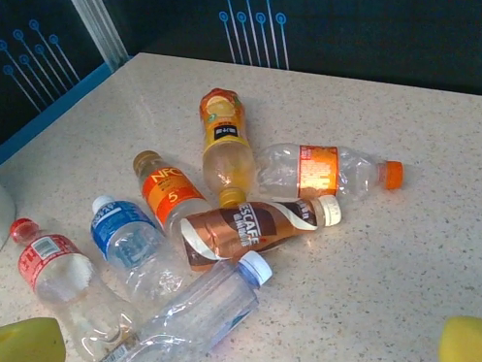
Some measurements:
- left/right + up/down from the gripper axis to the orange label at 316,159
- It's 2.9 in right and 2.9 in down in the gripper's frame.
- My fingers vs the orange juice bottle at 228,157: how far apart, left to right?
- Probably 0.8 in left.
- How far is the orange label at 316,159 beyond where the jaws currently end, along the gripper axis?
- About 12.2 in.
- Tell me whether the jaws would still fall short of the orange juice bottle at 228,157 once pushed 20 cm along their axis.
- yes
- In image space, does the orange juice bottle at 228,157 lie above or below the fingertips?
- The orange juice bottle at 228,157 appears above the fingertips in the picture.
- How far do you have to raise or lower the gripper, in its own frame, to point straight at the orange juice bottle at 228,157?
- Move the gripper 3.3 in down.
